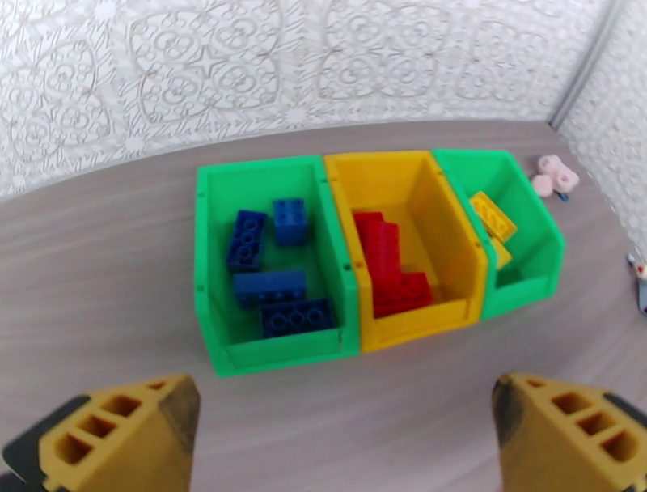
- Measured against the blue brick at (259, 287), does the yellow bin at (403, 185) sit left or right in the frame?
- Right.
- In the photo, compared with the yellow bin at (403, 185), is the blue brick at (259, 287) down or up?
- Down.
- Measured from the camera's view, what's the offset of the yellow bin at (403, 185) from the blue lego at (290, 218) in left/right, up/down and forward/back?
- 4.7 in to the right, then 1.6 in up, then 2.2 in forward.
